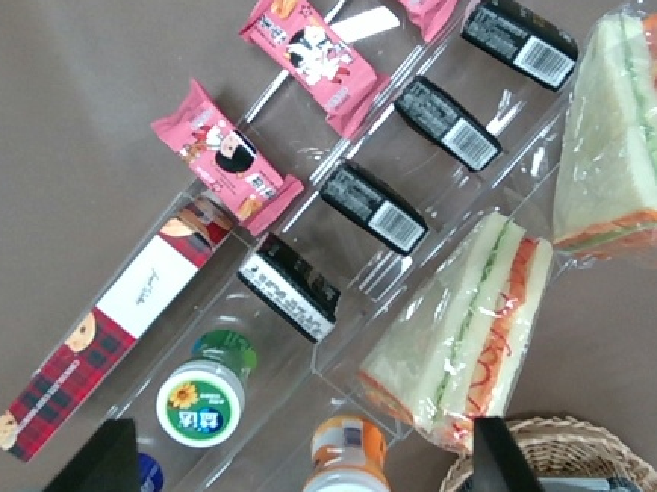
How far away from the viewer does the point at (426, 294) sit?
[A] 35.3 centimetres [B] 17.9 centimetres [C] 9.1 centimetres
[A]
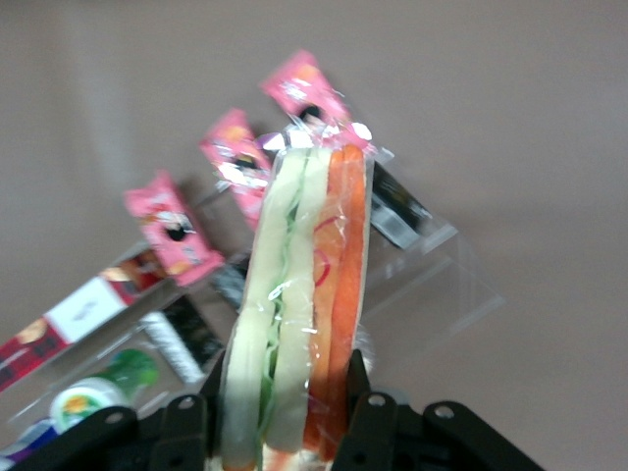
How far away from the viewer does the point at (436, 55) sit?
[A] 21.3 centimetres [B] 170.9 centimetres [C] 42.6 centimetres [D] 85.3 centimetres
[C]
